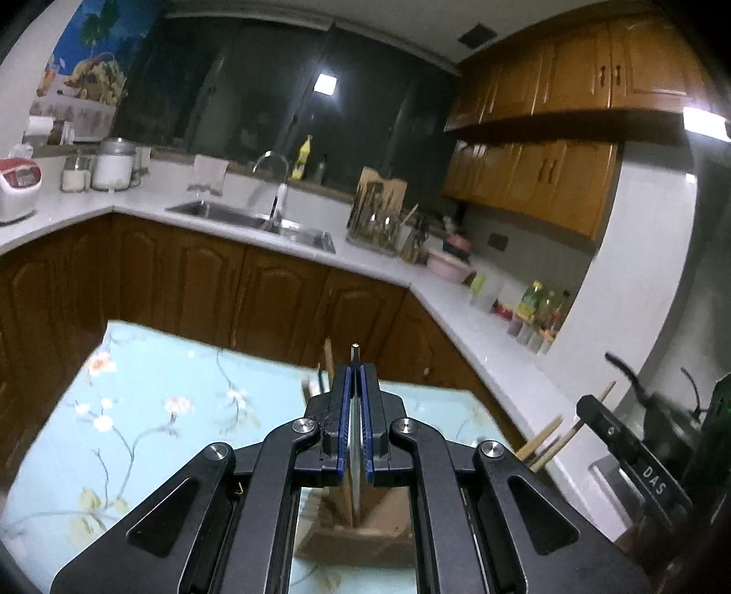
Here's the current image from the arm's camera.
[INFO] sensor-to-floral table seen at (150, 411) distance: 0.3 m
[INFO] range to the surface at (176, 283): 1.1 m
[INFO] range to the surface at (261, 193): 1.5 m
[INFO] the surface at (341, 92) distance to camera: 1.5 m
